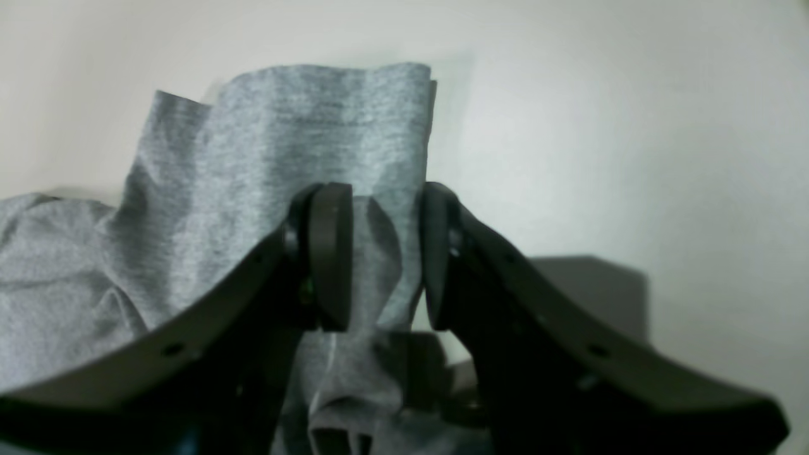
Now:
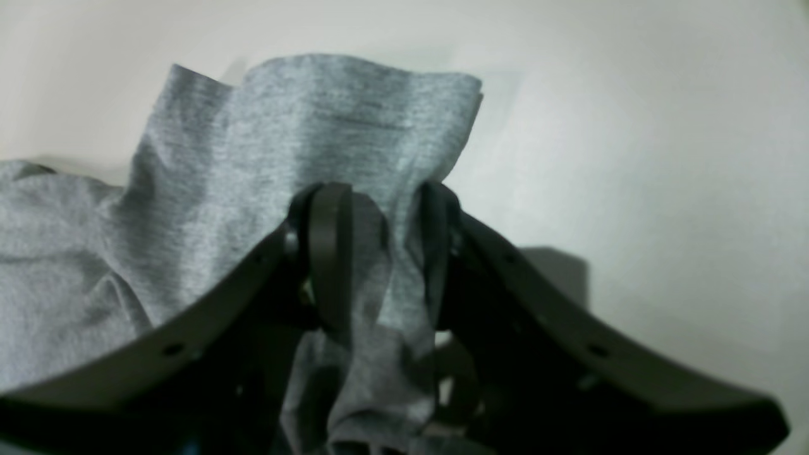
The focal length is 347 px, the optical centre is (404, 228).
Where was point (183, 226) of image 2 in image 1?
[173, 237]
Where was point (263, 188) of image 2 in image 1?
[239, 192]
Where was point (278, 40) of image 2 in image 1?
[249, 56]
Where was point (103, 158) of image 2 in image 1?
[103, 184]
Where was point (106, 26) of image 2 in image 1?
[101, 63]
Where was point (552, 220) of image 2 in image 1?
[515, 197]
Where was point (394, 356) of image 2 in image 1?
[369, 344]
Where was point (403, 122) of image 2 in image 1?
[364, 118]
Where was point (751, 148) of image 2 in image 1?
[708, 103]
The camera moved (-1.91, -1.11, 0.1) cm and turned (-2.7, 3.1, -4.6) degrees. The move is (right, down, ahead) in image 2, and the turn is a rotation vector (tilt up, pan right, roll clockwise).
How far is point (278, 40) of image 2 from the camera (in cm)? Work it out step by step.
Match in image 1: (249, 56)
Lens distortion: small
With the camera's turn undone = (249, 56) rotated by (2.7, -3.1, 4.6) degrees = (237, 17)
Shift in x = 237 - 278 = -41 px
Pixels from centre = 237 - 404 = -167 px
Depth = (focal length * move right - pixels from centre * move ahead) / shift = (347 * (-1.91) - (-167) * 0.1) / (-41) = (-662.77 - (-16.7)) / (-41) = -646.07 / (-41) = 15.8 cm
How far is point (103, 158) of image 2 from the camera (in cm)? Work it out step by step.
Match in image 1: (103, 184)
Lens distortion: small
With the camera's turn undone = (103, 184) rotated by (2.7, -3.1, 4.6) degrees = (71, 138)
Shift in x = 71 - 103 = -32 px
Pixels from centre = 71 - 404 = -333 px
Depth = (focal length * move right - pixels from centre * move ahead) / shift = (347 * (-1.91) - (-333) * 0.1) / (-32) = (-662.77 - (-33.3)) / (-32) = -629.47 / (-32) = 19.7 cm
